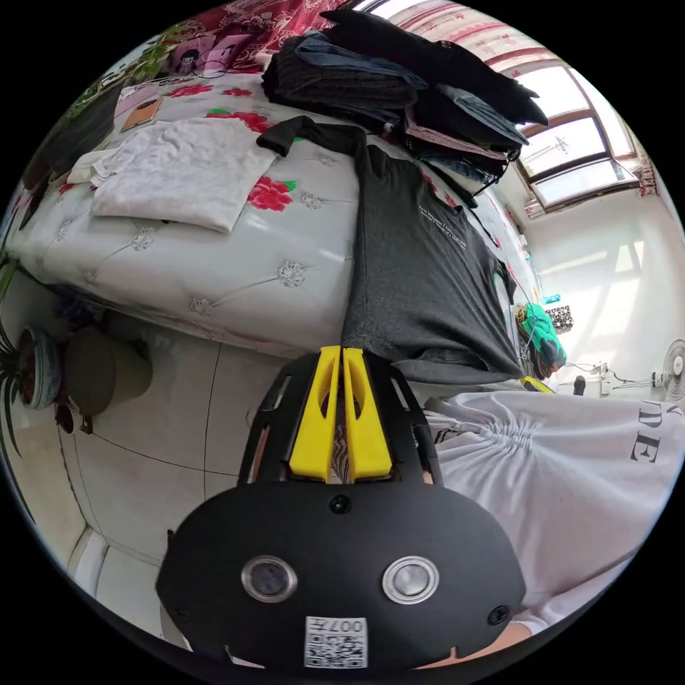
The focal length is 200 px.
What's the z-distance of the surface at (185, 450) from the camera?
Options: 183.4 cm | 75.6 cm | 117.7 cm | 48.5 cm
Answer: 75.6 cm
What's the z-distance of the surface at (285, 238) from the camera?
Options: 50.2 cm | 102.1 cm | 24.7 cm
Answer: 24.7 cm
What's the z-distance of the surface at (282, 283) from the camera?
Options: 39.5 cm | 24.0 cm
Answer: 24.0 cm
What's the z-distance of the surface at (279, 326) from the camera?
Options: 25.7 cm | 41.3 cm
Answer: 25.7 cm
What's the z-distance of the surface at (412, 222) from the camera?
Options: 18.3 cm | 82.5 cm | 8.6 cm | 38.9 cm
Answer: 38.9 cm
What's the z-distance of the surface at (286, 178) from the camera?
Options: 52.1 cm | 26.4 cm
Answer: 26.4 cm
